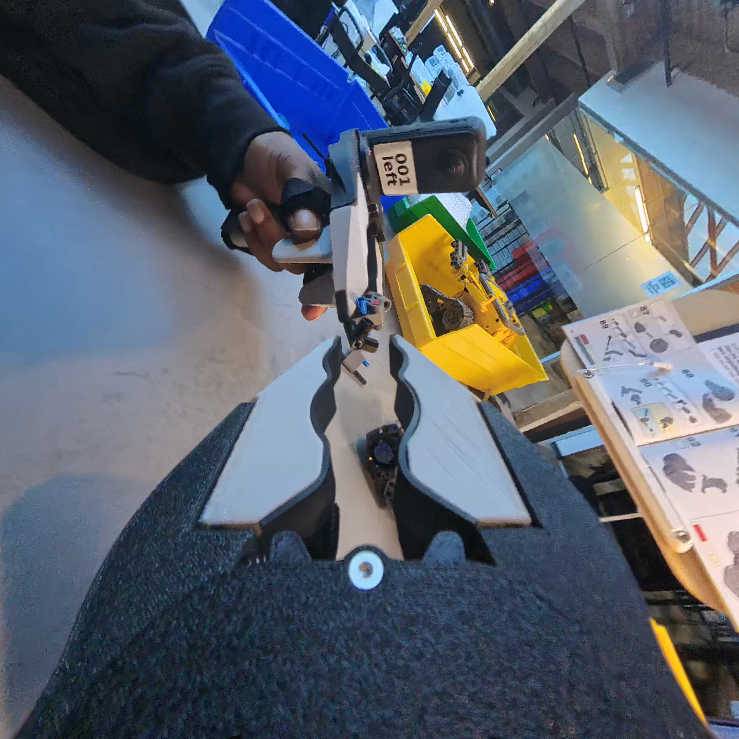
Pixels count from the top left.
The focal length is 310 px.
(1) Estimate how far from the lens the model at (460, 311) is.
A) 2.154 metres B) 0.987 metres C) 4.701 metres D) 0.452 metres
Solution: D
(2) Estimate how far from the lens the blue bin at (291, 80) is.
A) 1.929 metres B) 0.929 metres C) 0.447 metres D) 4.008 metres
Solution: C
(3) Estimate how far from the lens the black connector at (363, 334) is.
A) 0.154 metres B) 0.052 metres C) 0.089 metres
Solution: A
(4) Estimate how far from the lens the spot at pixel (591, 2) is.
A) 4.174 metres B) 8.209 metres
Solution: A
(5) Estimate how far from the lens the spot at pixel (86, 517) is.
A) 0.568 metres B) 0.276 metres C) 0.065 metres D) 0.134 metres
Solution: D
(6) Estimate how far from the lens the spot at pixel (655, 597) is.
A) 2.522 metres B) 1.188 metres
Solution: A
